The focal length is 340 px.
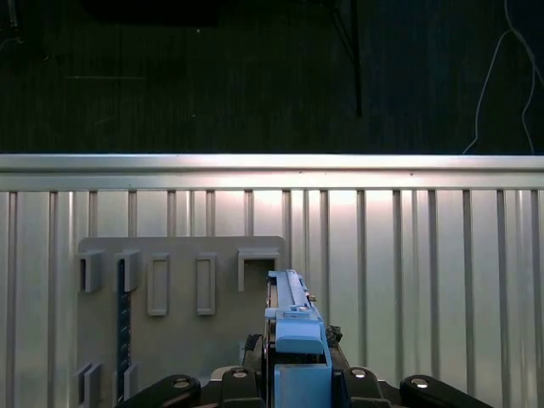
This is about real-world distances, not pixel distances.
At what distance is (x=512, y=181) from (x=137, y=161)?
40.7 centimetres

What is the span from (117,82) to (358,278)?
1.110 meters

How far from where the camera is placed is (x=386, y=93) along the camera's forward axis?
1.205 metres

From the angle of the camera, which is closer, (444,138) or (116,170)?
(116,170)

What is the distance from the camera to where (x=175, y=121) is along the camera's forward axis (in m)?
1.146

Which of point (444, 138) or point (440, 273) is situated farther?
point (444, 138)

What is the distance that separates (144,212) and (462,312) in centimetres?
35.5

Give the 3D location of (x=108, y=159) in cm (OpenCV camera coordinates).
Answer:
(-16.4, -5.0, 33.9)

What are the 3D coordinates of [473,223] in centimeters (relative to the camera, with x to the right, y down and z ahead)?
(22.3, 1.6, 36.7)

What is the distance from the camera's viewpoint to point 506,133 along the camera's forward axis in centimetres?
124.4

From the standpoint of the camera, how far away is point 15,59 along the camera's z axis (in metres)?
1.113

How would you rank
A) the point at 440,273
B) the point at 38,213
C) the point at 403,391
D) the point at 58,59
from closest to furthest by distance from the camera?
the point at 403,391 → the point at 38,213 → the point at 440,273 → the point at 58,59

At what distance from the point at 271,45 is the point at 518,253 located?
105.3cm

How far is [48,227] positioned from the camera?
335 millimetres

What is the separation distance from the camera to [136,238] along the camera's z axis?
13.12 inches

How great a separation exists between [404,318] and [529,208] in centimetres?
18.8

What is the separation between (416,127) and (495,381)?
3.339ft

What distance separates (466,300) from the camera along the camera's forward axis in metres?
0.363

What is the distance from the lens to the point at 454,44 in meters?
1.237

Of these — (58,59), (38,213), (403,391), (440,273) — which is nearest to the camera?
(403,391)

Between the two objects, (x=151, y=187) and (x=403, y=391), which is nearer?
(x=403, y=391)

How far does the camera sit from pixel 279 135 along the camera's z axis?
1.169 m

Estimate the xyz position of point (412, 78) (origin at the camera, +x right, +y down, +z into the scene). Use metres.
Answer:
(0.516, -0.473, 1.216)
